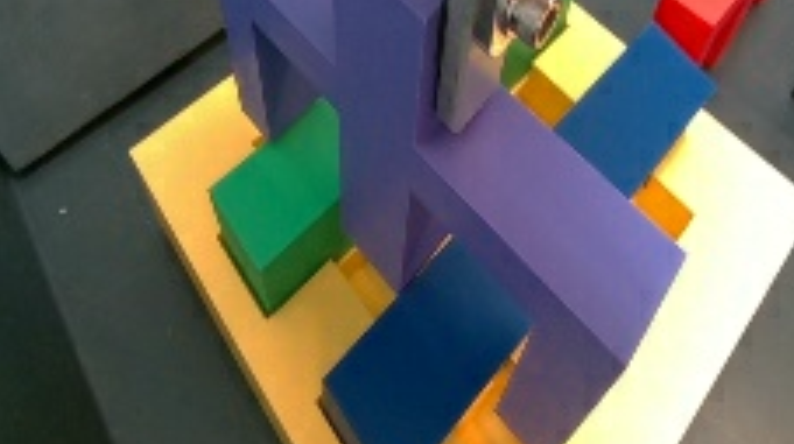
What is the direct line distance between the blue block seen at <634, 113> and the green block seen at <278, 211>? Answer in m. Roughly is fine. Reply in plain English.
Close to 0.16 m.
